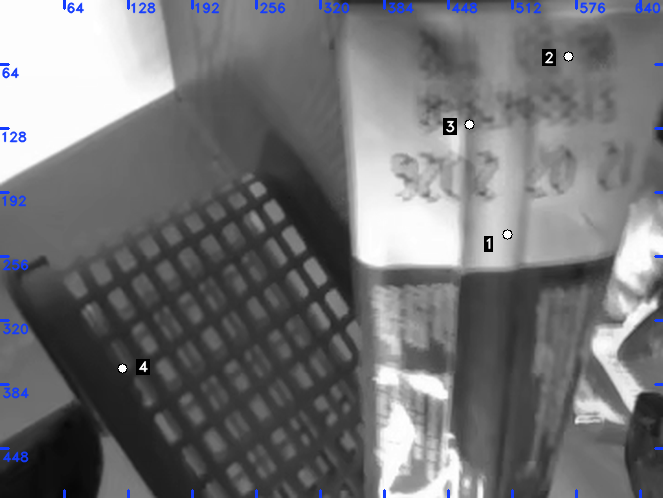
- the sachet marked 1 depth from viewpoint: 7.1 centimeters
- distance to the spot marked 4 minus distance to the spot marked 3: 44.2 centimeters
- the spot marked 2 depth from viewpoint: 6.0 centimeters
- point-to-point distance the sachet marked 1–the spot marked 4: 48.5 centimeters
